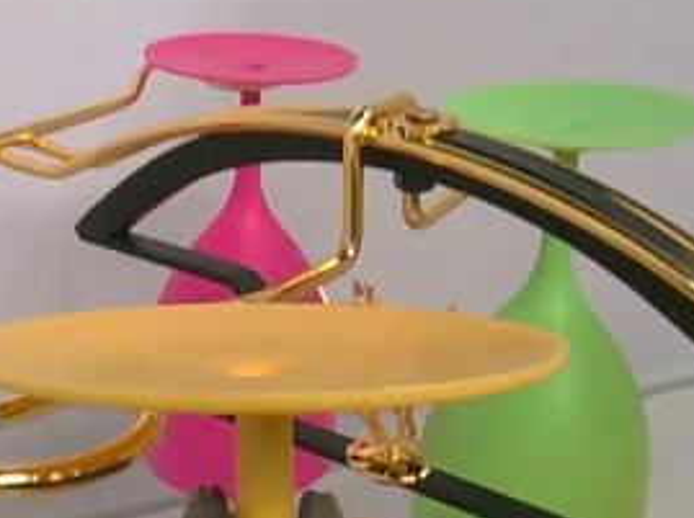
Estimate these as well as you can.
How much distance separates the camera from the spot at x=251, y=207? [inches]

14.8 inches

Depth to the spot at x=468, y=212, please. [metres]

0.648 metres

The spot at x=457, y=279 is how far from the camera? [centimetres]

66.3 centimetres

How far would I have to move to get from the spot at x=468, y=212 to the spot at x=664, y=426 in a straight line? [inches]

8.5 inches

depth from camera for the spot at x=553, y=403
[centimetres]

32.7 centimetres

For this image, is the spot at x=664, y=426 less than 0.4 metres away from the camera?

no

